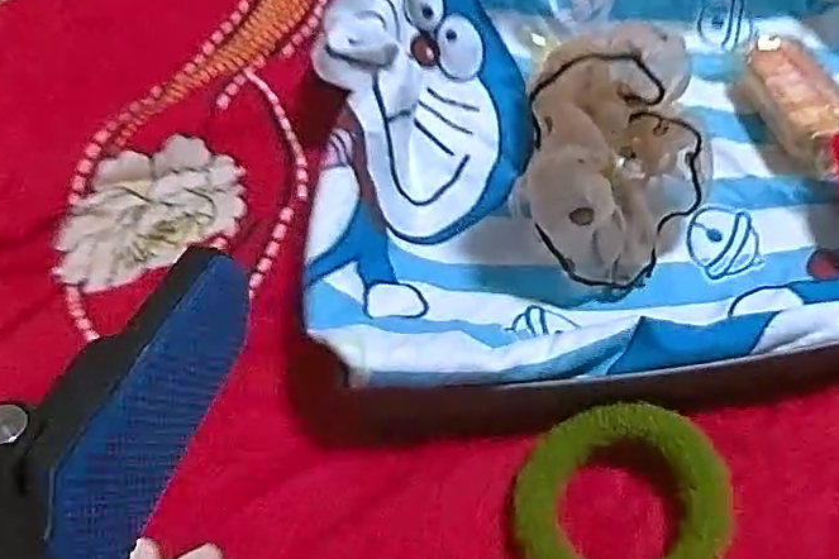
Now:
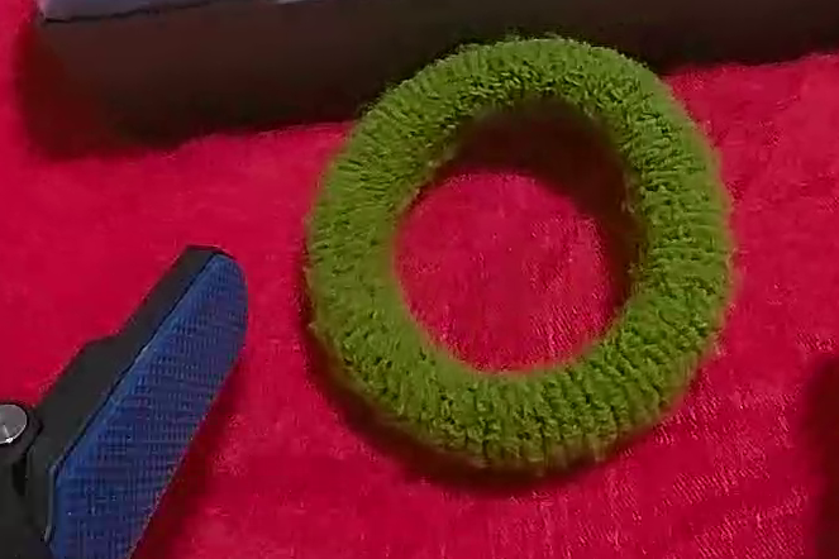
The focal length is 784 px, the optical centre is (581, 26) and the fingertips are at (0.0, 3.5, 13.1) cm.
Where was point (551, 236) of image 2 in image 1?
[638, 506]
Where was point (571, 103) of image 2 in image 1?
[652, 442]
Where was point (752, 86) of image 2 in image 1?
[748, 424]
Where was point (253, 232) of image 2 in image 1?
[475, 501]
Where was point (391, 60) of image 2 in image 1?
[552, 412]
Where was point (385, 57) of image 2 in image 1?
[548, 410]
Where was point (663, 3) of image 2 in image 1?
[701, 385]
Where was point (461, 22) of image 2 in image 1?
[591, 395]
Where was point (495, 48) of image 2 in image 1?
[611, 410]
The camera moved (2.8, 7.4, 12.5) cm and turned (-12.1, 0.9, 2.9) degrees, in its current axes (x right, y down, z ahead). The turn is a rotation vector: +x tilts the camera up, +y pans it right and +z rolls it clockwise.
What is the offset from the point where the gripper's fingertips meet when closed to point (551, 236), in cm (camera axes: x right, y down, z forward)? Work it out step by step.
Match in image 1: (638, 506)
Lens distortion: too large to triangulate
Estimated depth ≈ 13.8 cm
Right of the camera = (x - centre x) * depth / focal length = (551 - 581) * 13.8 / 784 = -0.5 cm
Down from the camera = (y - centre y) * depth / focal length = (236 - 26) * 13.8 / 784 = 3.7 cm
From the fingertips = (right, down, depth) - fingertips = (-0.5, 3.7, 13.8) - (0.0, 3.5, 13.1) = (-0.5, 0.2, 0.7) cm
Between the fingers? maybe
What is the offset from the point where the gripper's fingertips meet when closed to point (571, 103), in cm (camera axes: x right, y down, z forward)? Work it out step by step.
Match in image 1: (652, 442)
Lens distortion: too large to triangulate
Estimated depth ≈ 14.1 cm
Right of the camera = (x - centre x) * depth / focal length = (571 - 581) * 14.1 / 784 = -0.2 cm
Down from the camera = (y - centre y) * depth / focal length = (103 - 26) * 14.1 / 784 = 1.4 cm
From the fingertips = (right, down, depth) - fingertips = (-0.2, 1.4, 14.1) - (0.0, 3.5, 13.1) = (-0.2, -2.1, 1.0) cm
Between the fingers? no
